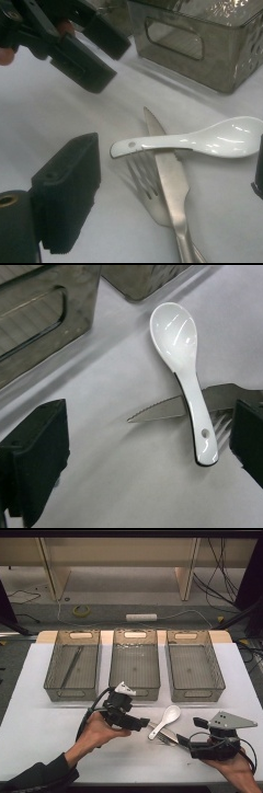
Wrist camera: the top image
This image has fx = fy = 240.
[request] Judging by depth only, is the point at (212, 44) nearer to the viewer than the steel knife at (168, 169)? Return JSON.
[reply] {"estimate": false}
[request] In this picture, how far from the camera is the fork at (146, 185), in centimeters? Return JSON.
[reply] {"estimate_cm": 19.5}
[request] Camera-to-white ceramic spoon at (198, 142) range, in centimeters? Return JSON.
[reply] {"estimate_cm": 20.0}
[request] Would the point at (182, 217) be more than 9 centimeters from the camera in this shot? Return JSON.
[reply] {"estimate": true}
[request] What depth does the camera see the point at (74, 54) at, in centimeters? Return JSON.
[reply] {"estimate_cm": 16.1}
